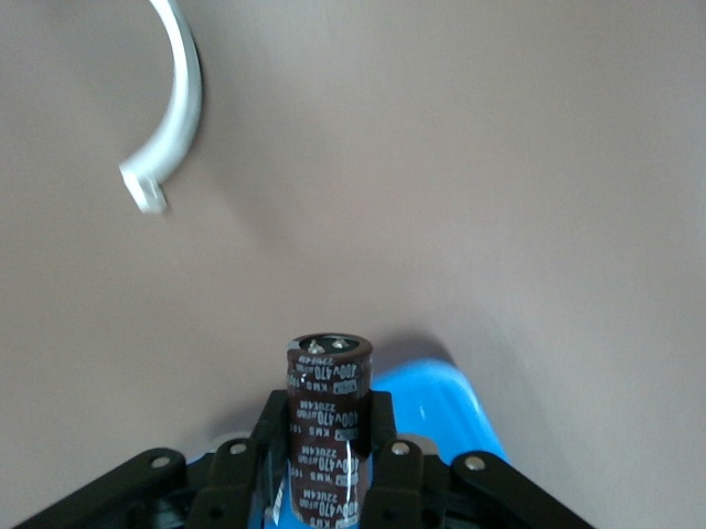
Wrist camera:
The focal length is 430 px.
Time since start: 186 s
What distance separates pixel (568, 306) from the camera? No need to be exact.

Maybe 0.33 m.

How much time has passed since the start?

186 seconds

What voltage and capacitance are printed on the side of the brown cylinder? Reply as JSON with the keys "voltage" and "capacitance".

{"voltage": "400V", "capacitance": "470µF"}

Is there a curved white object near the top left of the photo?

Yes, there is.

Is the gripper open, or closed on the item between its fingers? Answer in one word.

Closed

